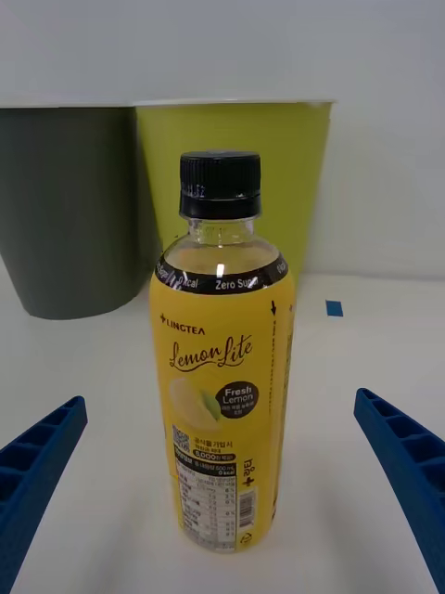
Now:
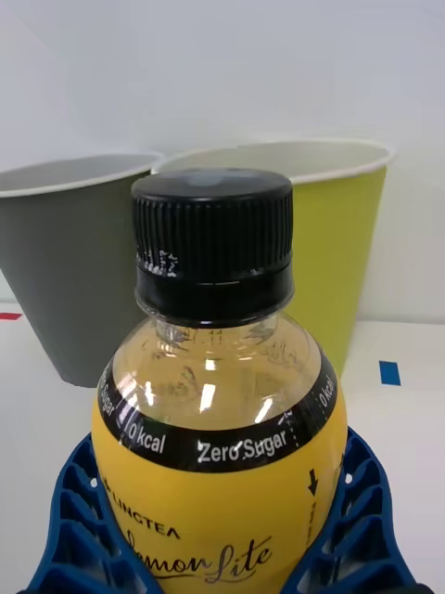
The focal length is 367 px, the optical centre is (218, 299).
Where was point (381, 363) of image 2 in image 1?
[327, 302]
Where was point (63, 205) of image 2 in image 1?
[50, 126]
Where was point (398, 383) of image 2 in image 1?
[341, 315]
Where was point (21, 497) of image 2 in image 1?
out of view
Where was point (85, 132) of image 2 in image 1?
[63, 87]
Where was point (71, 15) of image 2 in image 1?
out of view
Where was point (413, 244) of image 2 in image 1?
[355, 202]
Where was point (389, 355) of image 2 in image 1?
[334, 296]
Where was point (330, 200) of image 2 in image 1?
[284, 124]
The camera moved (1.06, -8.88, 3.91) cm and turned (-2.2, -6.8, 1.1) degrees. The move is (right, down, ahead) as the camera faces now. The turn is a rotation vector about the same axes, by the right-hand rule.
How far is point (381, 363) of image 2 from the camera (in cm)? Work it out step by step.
In image 1: (327, 302)
Lens distortion: small
Corrected for the turn = (327, 302) rotated by (2.2, 6.8, -1.1) degrees = (376, 285)
Shift in y = 285 - 363 = -78 px
Pixels from centre = 285 - 299 = -14 px
Depth = (focal length · move down - pixels from centre · move ahead) / shift = (367 · (-8.88) - (-14) · 3.91) / (-78) = (-3258.96 - (-54.74)) / (-78) = -3204.22 / (-78) = 41.1 cm
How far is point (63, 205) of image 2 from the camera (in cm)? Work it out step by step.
In image 1: (50, 126)
Lens distortion: small
Corrected for the turn = (50, 126) rotated by (2.2, 6.8, -1.1) degrees = (94, 120)
Shift in y = 120 - 205 = -85 px
Pixels from centre = 120 - 299 = -179 px
Depth = (focal length · move down - pixels from centre · move ahead) / shift = (367 · (-8.88) - (-179) · 3.91) / (-85) = (-3258.96 - (-699.89)) / (-85) = -2559.07 / (-85) = 30.1 cm
